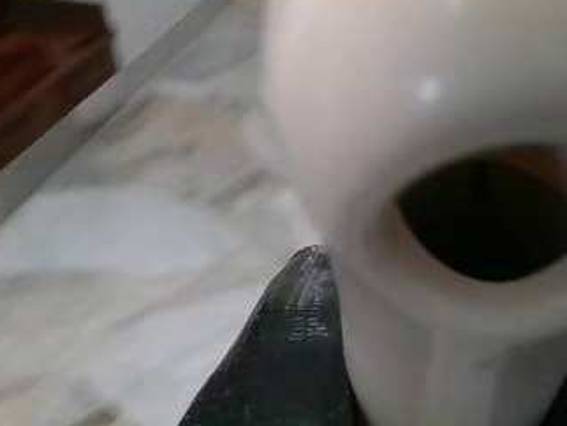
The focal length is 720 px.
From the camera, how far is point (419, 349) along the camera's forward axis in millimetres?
57

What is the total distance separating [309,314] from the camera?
7.2 centimetres

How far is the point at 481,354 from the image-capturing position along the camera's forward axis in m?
0.057

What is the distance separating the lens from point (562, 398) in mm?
65

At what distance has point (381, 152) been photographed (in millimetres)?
58

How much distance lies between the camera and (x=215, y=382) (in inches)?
2.79

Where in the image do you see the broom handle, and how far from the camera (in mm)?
(509, 108), 54 mm

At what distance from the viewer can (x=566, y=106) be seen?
0.054 metres

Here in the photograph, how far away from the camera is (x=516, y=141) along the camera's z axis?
0.183 feet

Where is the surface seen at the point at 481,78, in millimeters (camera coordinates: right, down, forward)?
(15, -10, 54)

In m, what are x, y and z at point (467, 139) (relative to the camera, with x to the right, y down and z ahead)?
(0.015, -0.006, 0.056)
